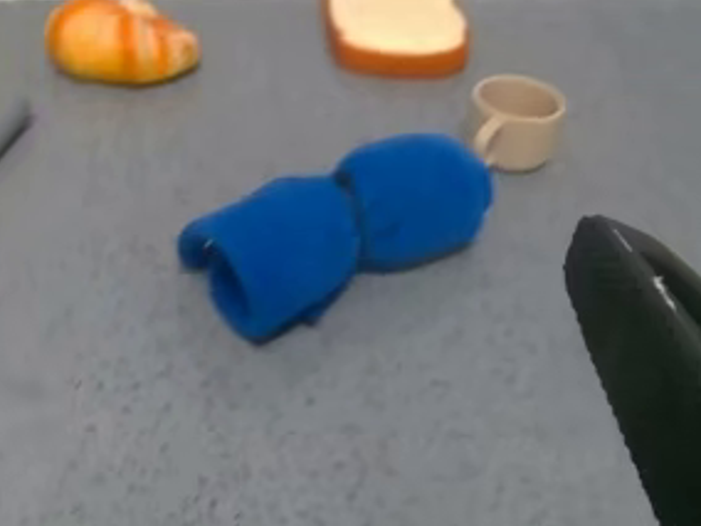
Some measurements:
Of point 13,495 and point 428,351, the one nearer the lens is point 13,495.
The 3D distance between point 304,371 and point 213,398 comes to forty-five millimetres.
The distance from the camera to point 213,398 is three hundred fifty-one millimetres.
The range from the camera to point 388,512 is three hundred twenty-one millimetres.
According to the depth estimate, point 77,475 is three hundred twelve millimetres from the camera.
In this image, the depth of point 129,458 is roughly three hundred twenty-one millimetres.
